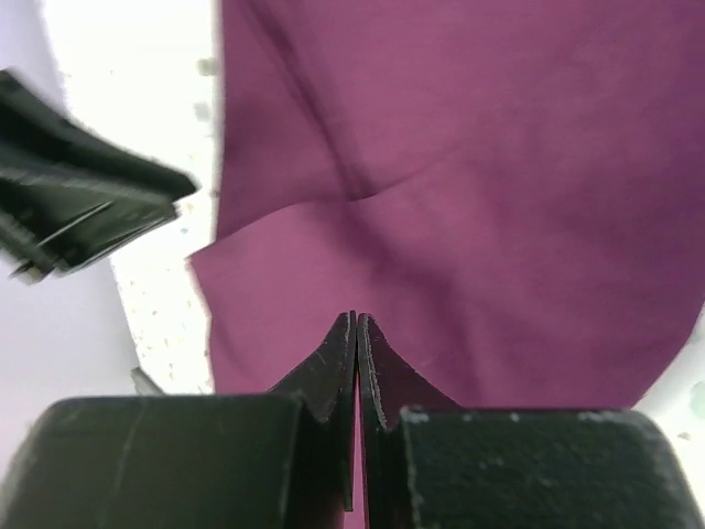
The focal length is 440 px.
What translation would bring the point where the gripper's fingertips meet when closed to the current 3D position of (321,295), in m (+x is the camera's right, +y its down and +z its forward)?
(-0.021, -0.004, 0.095)

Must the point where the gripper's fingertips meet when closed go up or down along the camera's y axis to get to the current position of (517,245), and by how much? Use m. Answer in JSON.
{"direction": "up", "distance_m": 0.030}

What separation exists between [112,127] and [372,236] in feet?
1.466

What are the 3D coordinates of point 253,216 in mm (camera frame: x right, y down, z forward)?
(-75, -38, 302)

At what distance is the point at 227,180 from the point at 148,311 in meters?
0.430

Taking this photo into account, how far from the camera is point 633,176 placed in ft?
0.506

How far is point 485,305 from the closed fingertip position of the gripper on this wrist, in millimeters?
89

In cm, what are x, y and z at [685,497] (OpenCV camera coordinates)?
(2.3, 1.6, 3.0)

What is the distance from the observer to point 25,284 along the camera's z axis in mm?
683

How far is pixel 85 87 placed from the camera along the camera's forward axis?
547mm

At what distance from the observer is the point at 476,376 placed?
0.666 feet

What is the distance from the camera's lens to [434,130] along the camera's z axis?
20.8cm

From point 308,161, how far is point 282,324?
0.345 feet

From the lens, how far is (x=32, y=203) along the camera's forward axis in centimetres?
23.3

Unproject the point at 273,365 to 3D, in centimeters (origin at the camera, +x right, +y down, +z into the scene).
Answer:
(-5.7, 6.1, 28.2)

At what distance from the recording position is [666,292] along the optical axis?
0.156 metres

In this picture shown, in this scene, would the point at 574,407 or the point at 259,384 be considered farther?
the point at 259,384

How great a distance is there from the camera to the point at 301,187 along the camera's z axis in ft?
0.932

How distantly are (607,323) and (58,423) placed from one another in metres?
0.187

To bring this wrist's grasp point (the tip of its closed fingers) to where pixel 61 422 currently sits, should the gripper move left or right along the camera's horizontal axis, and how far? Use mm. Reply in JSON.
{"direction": "left", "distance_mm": 22}

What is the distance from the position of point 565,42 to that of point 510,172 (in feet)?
0.171

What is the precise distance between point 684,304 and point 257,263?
21.4 centimetres

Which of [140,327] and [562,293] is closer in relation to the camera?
[562,293]

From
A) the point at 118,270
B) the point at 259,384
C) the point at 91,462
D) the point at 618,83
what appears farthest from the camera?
the point at 118,270

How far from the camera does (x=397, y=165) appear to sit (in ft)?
0.759

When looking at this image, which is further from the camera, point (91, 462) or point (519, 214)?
point (519, 214)

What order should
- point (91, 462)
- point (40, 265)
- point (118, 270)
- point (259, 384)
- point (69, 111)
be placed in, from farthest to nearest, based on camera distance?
1. point (118, 270)
2. point (69, 111)
3. point (259, 384)
4. point (40, 265)
5. point (91, 462)
